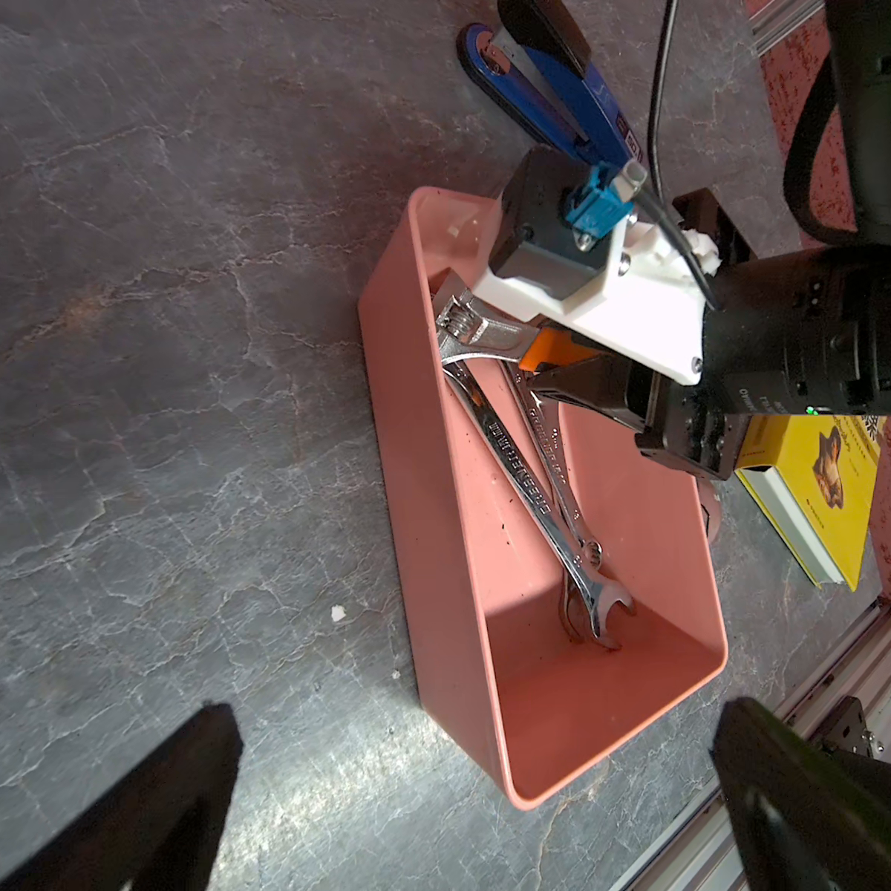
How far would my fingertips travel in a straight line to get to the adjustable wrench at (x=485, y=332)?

About 20.3 centimetres straight-line.

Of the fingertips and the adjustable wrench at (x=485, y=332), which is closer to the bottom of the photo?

The fingertips are closer to the bottom edge than the adjustable wrench at (x=485, y=332).

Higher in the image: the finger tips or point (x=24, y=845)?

In the image, the finger tips appear higher than point (x=24, y=845).

